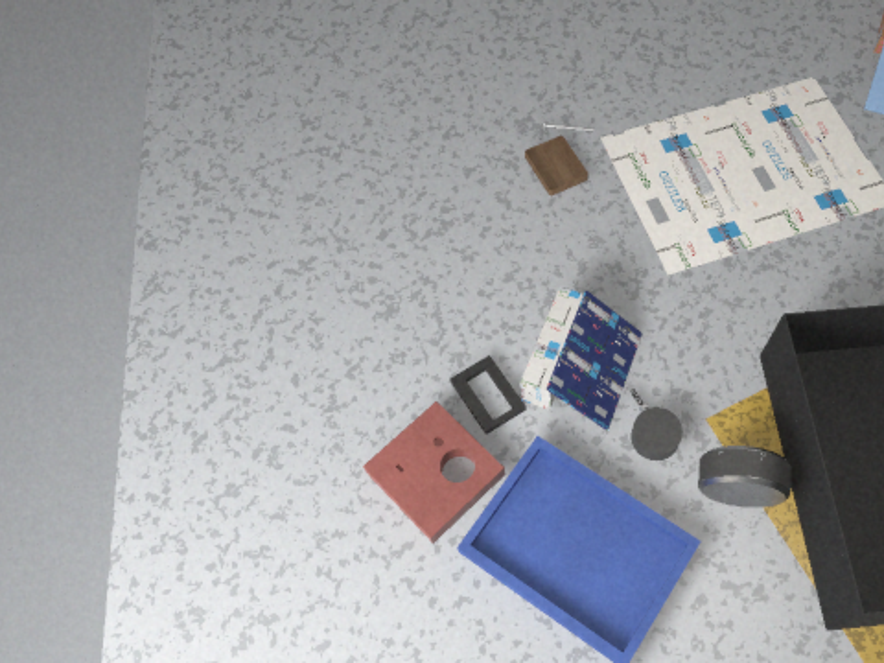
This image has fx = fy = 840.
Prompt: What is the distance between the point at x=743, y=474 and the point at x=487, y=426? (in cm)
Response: 26.1cm

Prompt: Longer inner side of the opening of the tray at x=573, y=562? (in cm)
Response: 17.1cm

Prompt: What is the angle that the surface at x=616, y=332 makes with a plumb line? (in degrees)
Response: 52°

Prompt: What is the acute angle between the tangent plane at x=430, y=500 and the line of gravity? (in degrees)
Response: 90°

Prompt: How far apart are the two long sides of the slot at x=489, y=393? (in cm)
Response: 2.5cm

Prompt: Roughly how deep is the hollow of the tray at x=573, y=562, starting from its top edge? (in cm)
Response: 1.3cm

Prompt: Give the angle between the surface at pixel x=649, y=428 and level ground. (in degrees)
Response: 0°

